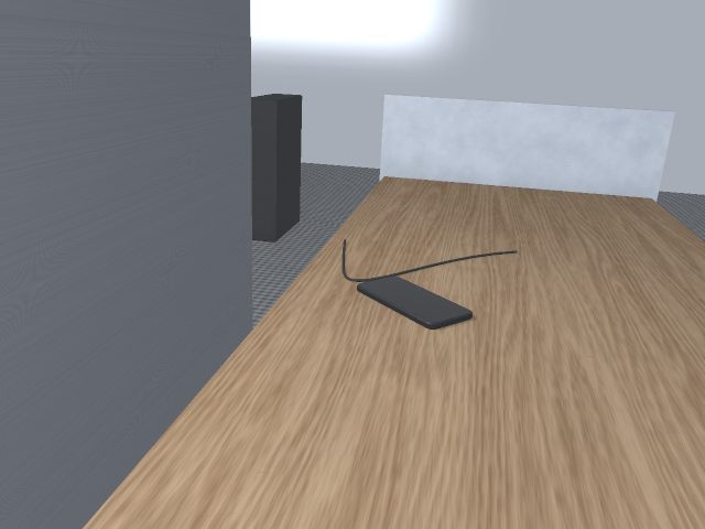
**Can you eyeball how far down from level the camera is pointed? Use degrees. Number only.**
19

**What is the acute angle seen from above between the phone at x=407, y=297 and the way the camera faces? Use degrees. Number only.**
37

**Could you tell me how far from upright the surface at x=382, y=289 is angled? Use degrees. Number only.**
90

